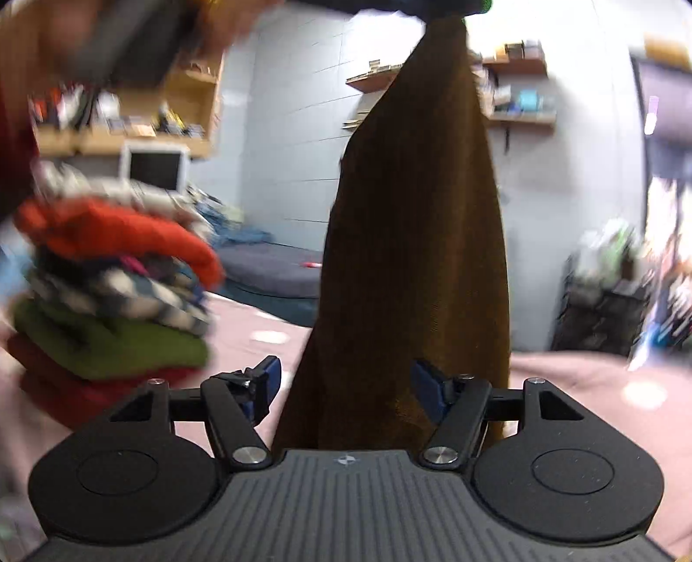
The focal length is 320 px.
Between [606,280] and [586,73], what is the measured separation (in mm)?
1025

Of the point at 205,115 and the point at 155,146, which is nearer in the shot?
the point at 155,146

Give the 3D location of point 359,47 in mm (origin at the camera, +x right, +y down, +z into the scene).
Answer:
(91, -1588, 1807)

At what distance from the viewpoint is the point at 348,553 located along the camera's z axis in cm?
3.3

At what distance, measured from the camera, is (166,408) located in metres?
0.07

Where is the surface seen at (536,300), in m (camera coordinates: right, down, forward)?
(0.915, 0.094, 1.378)

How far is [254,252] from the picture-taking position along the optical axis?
1.87 metres

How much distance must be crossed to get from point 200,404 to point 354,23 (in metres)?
2.54

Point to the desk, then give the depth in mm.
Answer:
(587,389), 384 mm

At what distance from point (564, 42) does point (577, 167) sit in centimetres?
67.5

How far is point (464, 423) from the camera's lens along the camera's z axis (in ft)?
0.22

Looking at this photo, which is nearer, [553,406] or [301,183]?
[553,406]

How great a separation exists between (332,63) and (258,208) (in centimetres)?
129.3

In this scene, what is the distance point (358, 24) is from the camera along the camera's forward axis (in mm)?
1773

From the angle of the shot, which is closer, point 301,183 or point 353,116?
point 353,116

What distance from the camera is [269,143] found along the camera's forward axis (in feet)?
7.96

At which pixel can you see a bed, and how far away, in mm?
(273, 267), 1532 mm

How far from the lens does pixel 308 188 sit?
221.3 cm

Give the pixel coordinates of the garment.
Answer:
(417, 240)

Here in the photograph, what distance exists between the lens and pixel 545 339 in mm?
1360
